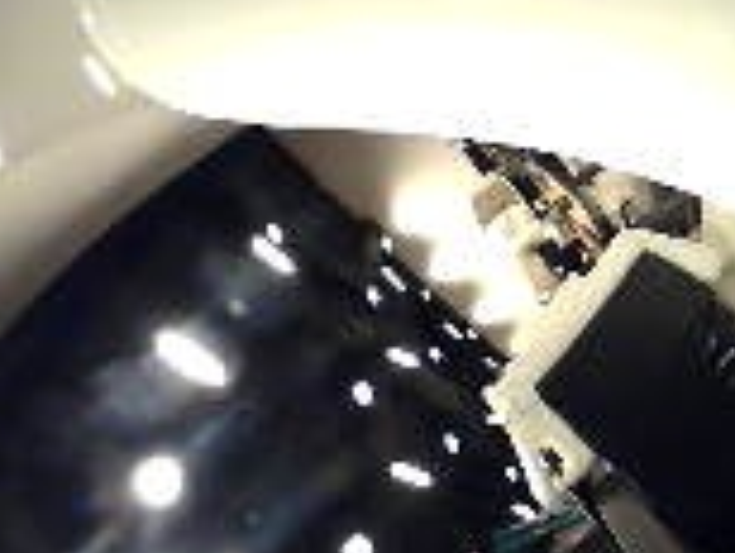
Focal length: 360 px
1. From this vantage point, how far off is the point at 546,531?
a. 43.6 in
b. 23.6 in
b
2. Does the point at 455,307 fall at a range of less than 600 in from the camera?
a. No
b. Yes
b
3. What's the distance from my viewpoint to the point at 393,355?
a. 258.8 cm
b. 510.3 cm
b
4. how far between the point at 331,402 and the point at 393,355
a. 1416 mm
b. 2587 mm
a
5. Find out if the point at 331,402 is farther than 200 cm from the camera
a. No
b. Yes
b
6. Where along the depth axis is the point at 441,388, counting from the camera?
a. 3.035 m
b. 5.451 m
b
